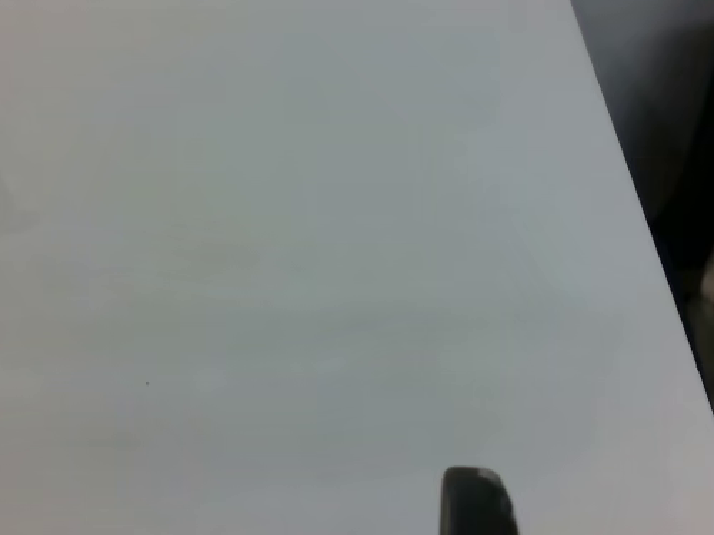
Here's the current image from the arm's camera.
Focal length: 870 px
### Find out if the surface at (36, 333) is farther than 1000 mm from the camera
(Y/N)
N.

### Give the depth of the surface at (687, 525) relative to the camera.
492 mm.

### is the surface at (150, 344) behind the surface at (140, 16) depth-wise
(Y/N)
N.

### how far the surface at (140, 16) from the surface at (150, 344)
316 mm.

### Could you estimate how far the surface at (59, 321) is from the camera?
551 mm.

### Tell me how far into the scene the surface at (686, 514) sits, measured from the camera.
496 mm.

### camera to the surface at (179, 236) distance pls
594 mm.

